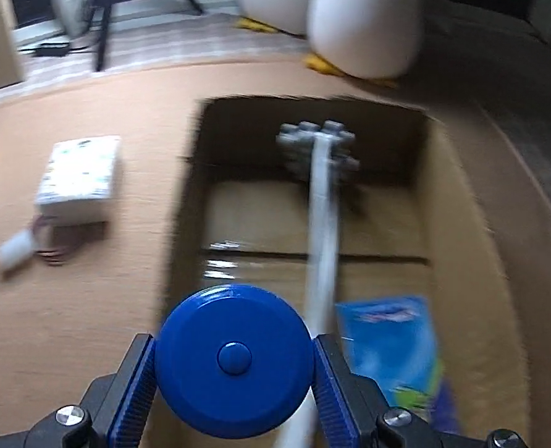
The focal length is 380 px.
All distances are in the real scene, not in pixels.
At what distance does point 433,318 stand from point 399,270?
3.9 centimetres

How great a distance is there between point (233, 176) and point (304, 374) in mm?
194

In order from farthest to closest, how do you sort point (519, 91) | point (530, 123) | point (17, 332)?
point (519, 91) > point (530, 123) > point (17, 332)

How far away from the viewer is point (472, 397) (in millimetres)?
174

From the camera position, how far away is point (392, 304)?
8.62 inches

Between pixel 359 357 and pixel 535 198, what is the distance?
24.7 cm

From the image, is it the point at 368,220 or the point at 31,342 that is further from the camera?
the point at 368,220

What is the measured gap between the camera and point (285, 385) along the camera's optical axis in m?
0.103

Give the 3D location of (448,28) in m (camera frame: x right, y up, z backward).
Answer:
(0.180, 0.199, -0.324)

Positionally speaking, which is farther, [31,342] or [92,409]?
[31,342]

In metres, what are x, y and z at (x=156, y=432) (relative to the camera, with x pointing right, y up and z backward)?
(-0.046, -0.083, -0.131)

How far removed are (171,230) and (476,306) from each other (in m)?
0.171

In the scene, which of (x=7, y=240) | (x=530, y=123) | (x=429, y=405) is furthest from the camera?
(x=530, y=123)

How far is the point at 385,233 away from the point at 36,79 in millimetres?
442

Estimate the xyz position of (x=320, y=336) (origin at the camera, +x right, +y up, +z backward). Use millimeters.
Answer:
(15, -35, -114)

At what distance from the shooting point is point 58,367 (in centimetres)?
19.1

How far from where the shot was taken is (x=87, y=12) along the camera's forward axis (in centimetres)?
43.1

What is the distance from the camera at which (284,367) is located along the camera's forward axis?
0.343 feet

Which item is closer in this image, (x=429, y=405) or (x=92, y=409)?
(x=92, y=409)

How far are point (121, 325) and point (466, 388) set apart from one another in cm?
20.8

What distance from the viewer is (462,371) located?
0.619ft

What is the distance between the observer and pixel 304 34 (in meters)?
0.448

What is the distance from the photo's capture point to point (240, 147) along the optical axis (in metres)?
0.272
